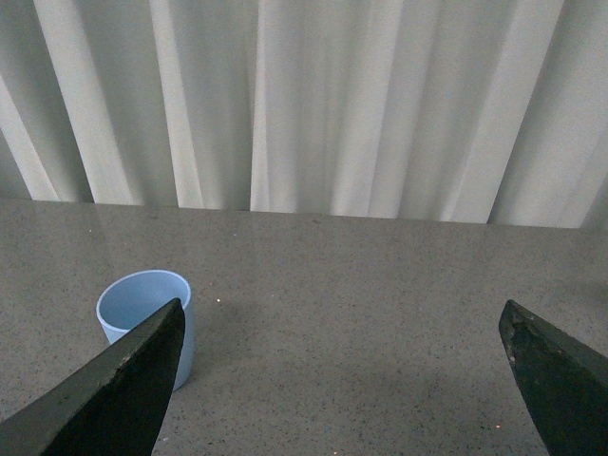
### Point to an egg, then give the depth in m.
No egg in view, so I can't say.

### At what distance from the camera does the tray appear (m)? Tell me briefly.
This photo doesn't show any tray.

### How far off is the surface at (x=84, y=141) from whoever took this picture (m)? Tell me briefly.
From the viewpoint of this photo, the surface at (x=84, y=141) is 0.613 m away.

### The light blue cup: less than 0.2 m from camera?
No.

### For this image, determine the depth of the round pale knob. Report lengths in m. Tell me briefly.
This photo doesn't show any round pale knob.

